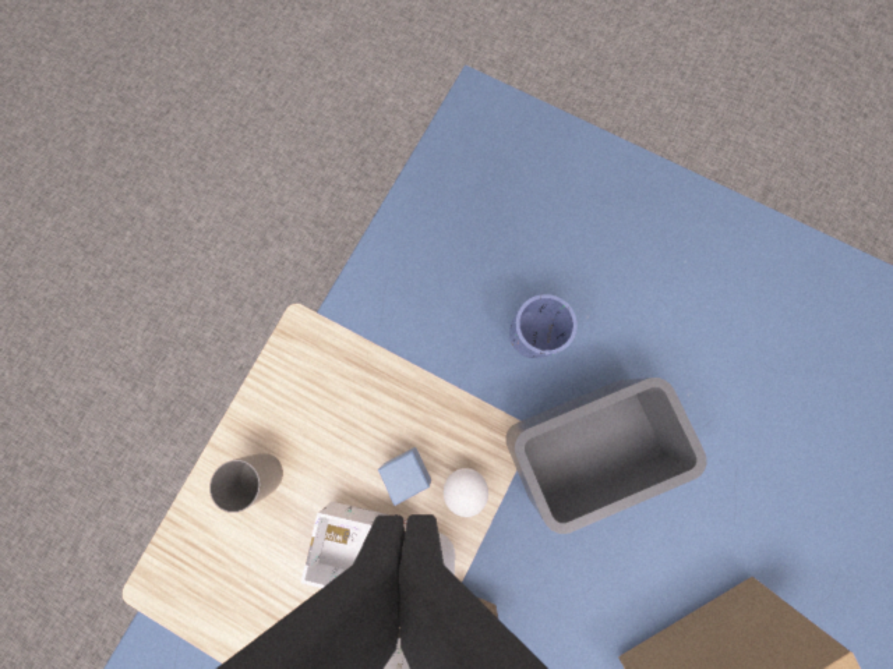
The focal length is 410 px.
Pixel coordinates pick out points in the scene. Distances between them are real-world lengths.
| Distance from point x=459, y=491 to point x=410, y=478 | 4.3 centimeters |
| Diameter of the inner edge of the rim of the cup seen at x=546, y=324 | 4.5 centimeters |
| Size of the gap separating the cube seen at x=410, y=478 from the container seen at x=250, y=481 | 9.4 centimeters |
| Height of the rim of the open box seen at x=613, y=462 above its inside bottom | 5.7 centimeters |
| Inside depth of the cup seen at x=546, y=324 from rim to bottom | 5.4 centimeters |
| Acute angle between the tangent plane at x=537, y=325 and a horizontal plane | 0° |
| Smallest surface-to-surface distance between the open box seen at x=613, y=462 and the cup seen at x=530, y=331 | 4.6 centimeters |
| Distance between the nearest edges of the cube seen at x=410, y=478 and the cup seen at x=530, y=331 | 13.1 centimeters |
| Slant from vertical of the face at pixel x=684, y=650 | 11° |
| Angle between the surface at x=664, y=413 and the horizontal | 90° |
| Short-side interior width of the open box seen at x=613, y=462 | 6.8 centimeters |
